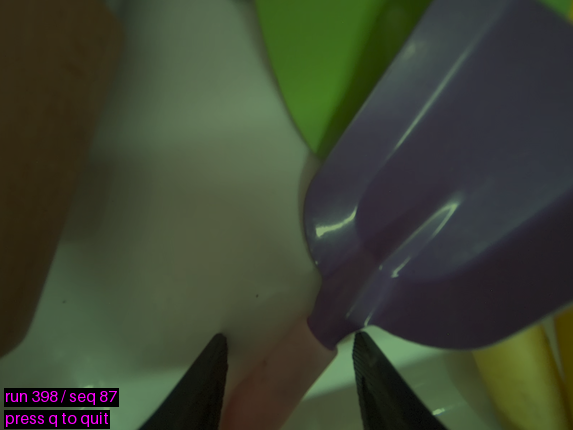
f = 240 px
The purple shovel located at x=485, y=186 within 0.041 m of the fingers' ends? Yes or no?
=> No.
